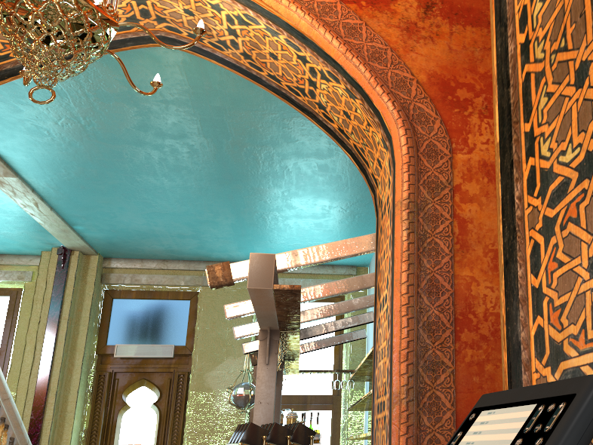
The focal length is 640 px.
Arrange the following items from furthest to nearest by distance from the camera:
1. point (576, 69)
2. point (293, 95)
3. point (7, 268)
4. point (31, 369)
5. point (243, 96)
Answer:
point (7, 268) → point (31, 369) → point (243, 96) → point (293, 95) → point (576, 69)

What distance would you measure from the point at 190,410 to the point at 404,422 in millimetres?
8221

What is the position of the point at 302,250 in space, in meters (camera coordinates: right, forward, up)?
(0.07, 5.14, -0.22)

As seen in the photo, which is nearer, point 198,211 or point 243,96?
point 243,96

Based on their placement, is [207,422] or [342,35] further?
[207,422]

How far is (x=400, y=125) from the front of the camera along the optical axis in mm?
4021

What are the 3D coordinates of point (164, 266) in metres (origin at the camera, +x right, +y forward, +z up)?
(-2.17, 11.82, -0.77)

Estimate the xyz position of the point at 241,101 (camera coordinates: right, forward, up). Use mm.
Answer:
(-502, 6466, 1146)

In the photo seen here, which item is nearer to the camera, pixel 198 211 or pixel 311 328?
pixel 311 328

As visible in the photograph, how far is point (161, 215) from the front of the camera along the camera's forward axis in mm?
9689

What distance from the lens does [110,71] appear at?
20.2 ft

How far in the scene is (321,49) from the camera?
14.3 ft

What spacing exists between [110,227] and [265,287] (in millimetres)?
6163

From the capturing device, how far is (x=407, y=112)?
4.13 metres

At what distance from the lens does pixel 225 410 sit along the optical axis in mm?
11071

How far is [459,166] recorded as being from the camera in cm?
402

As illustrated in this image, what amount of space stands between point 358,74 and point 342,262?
760 cm

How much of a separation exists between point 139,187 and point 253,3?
4.63m

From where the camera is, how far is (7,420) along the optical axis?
792 centimetres

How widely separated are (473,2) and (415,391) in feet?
8.86

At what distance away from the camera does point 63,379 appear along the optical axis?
10942mm

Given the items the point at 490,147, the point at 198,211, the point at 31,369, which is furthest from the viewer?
the point at 31,369

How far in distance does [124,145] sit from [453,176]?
458cm
